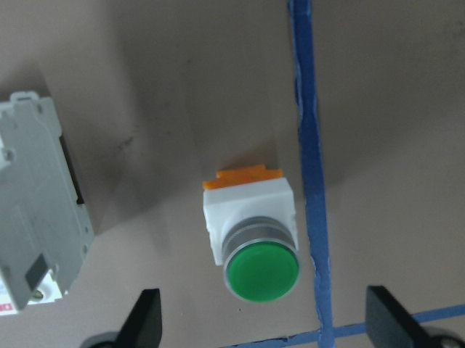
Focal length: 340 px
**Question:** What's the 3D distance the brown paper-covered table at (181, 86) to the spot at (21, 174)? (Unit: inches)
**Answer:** 2.8 in.

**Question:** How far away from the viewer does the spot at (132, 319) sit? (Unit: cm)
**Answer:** 11.9 cm.

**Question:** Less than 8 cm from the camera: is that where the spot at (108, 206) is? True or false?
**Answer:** False.

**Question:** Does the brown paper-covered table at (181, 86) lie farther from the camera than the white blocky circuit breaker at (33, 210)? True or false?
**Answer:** True.

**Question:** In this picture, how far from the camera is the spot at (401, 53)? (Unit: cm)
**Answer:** 14.9 cm.

